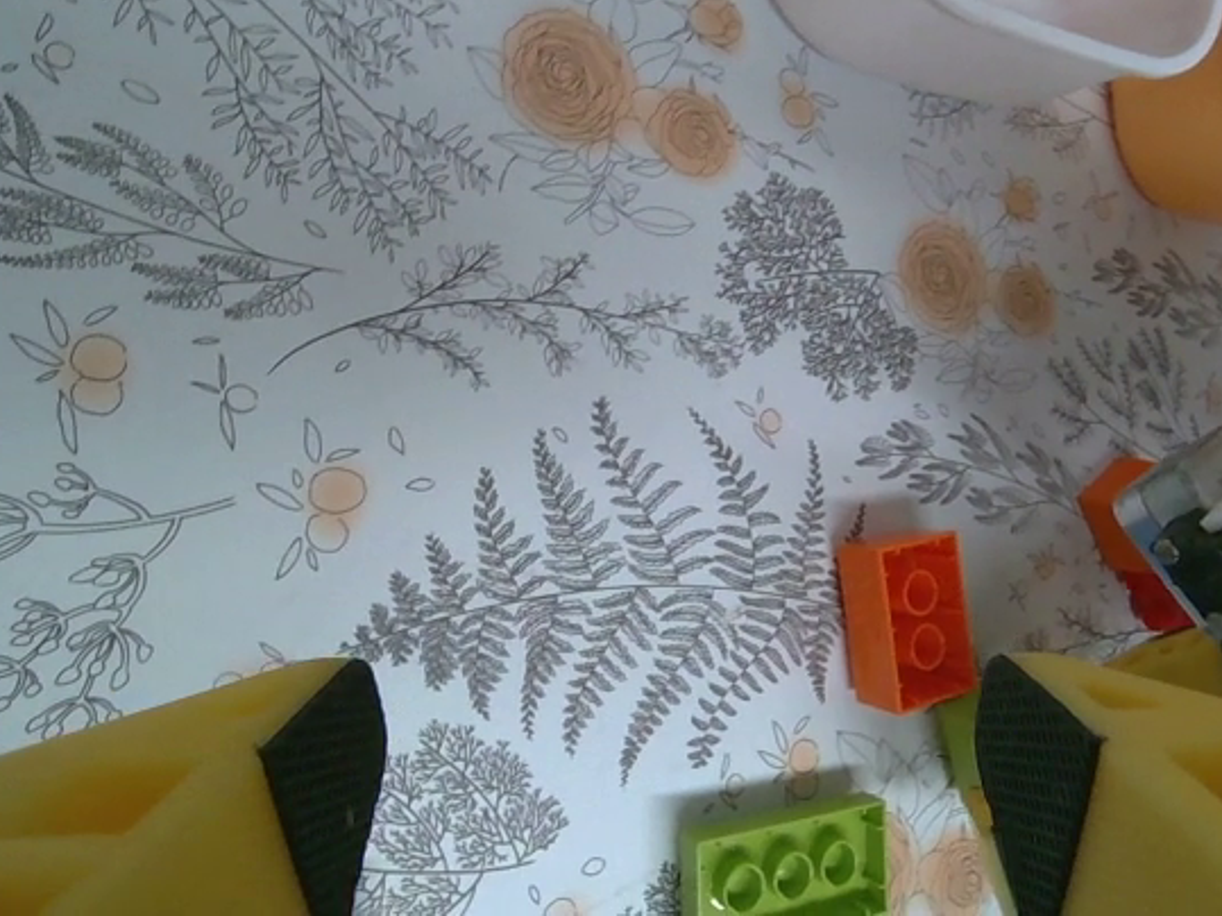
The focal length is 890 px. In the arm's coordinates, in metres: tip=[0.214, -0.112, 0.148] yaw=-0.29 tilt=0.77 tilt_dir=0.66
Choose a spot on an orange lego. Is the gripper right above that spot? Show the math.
Orange lego: at (905, 617)
Where the gripper would land: (397, 594)
Offset right in the picture ≈ 0.143 m
Offset up in the picture ≈ -0.013 m
Picture right, in the arm's axes = (cos(yaw), sin(yaw)) = (cos(-0.29), sin(-0.29)) = (0.958, -0.286)
Picture up, in the arm's axes = (-sin(yaw), cos(yaw)) = (0.286, 0.958)
Move = offset right × picture right + offset up × picture up = 0.143 × (0.958, -0.286) + (-0.013) × (0.286, 0.958) = (0.133, -0.053) m
Goal = tip + move = (0.214, -0.112) + (0.133, -0.053) = (0.347, -0.165) m
Distance to move = √(0.133² + (-0.053)²) = 0.143 m
Lined up (within 0.02 m)? 0.143 ≥ 0.02, so no
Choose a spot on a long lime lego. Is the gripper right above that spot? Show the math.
Long lime lego: at (792, 860)
Where the gripper would land: (397, 594)
Offset right in the picture ≈ 0.108 m
Offset up in the picture ≈ -0.077 m
Picture right, in the arm's axes = (cos(yaw), sin(yaw)) = (cos(-0.29), sin(-0.29)) = (0.958, -0.286)
Picture up, in the arm's axes = (-sin(yaw), cos(yaw)) = (0.286, 0.958)
Move = offset right × picture right + offset up × picture up = 0.108 × (0.958, -0.286) + (-0.077) × (0.286, 0.958) = (0.081, -0.105) m
Goal = tip + move = (0.214, -0.112) + (0.081, -0.105) = (0.295, -0.217) m
Distance to move = √(0.081² + (-0.105)²) = 0.133 m
Lined up (within 0.02 m)? 0.133 ≥ 0.02, so no
